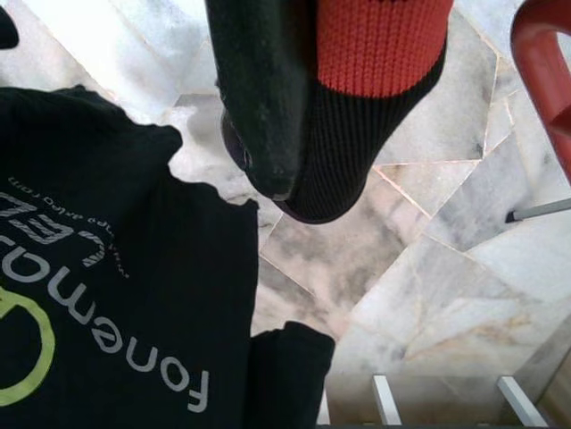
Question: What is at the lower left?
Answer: Black fabric with printed lettering

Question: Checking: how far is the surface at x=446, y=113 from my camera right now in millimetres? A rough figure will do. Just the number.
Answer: 700

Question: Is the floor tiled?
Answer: Yes, the floor is covered in marbled tiles.

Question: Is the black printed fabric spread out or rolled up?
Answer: It is spread out, with its printing showing.

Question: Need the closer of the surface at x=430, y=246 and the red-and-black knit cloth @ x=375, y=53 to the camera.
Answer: red-and-black knit cloth @ x=375, y=53

